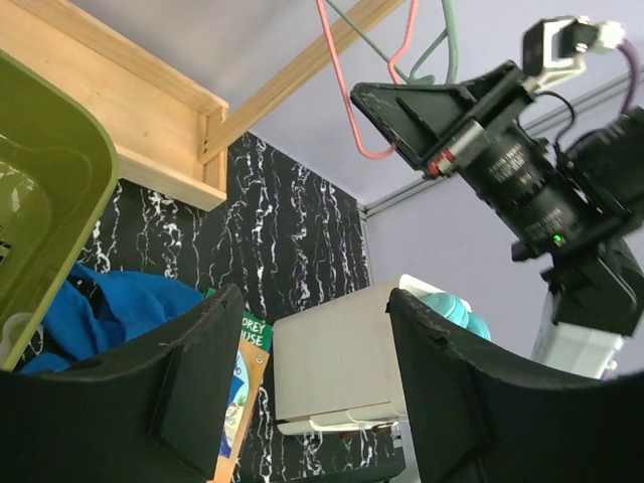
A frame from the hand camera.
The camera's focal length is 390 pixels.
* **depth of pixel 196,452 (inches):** 4
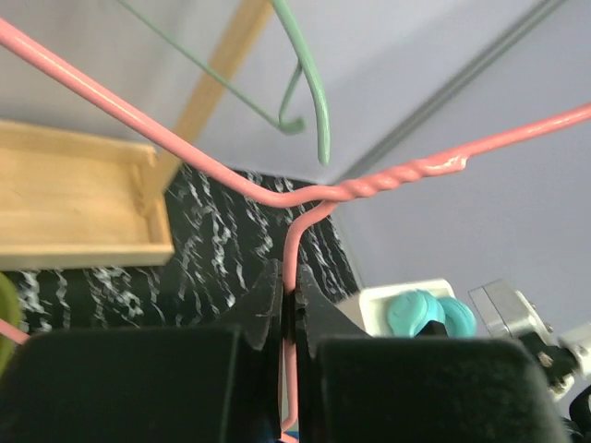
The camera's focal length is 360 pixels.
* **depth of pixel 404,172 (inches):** 4
